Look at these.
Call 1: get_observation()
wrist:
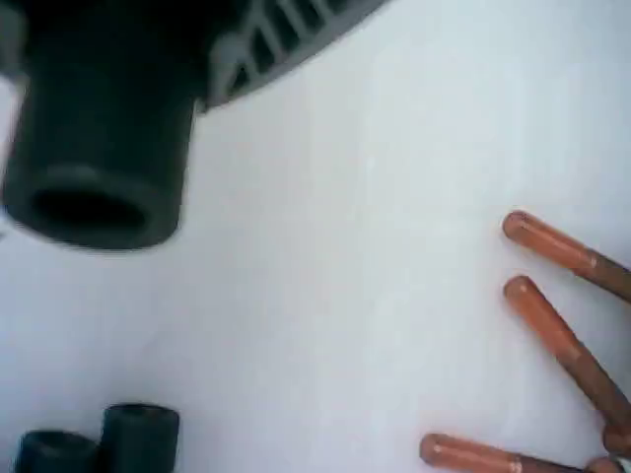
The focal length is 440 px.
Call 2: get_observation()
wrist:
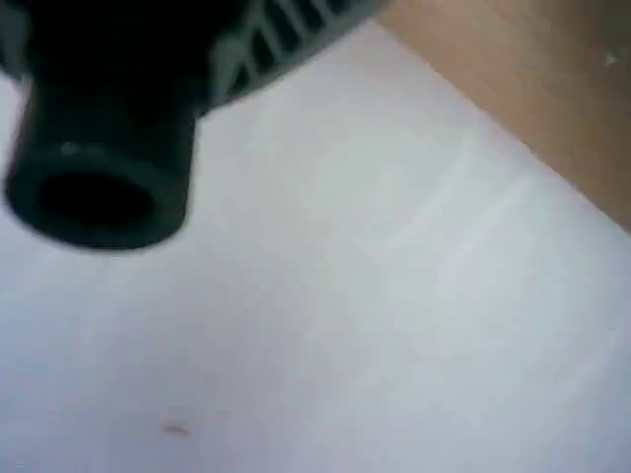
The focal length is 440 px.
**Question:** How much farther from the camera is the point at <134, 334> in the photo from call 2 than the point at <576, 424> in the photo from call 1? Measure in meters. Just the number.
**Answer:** 0.056

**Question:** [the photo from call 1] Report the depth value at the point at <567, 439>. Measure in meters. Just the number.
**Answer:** 0.205

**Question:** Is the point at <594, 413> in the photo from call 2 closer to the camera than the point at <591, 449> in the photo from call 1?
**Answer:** No.

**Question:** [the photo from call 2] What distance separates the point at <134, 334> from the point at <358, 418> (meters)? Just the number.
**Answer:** 0.139

